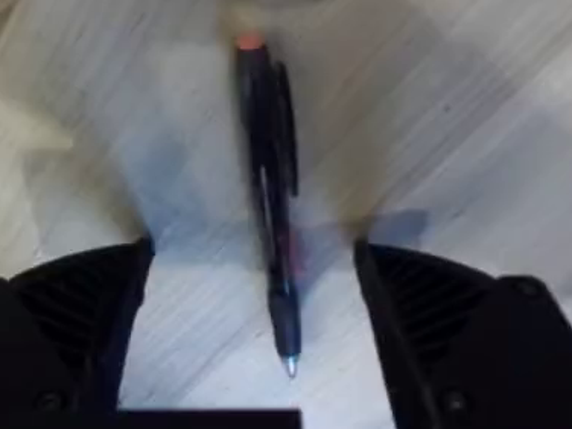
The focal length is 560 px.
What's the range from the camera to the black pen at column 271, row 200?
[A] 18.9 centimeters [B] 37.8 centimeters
[A] 18.9 centimeters
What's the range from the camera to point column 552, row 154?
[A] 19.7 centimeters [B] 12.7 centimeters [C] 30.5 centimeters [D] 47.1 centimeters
[A] 19.7 centimeters
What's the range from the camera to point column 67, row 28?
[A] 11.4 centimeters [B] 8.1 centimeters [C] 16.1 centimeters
[C] 16.1 centimeters
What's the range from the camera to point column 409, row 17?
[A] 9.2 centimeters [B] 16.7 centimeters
[B] 16.7 centimeters
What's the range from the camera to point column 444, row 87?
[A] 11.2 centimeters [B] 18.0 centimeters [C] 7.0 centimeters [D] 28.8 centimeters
[B] 18.0 centimeters
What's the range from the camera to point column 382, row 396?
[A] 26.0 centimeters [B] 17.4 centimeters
[A] 26.0 centimeters
